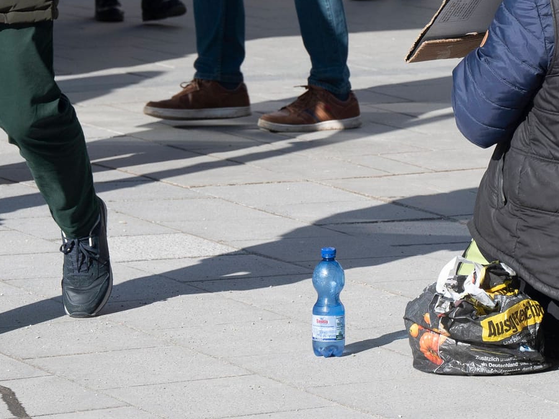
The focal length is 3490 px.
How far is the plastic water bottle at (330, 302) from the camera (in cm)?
818.7
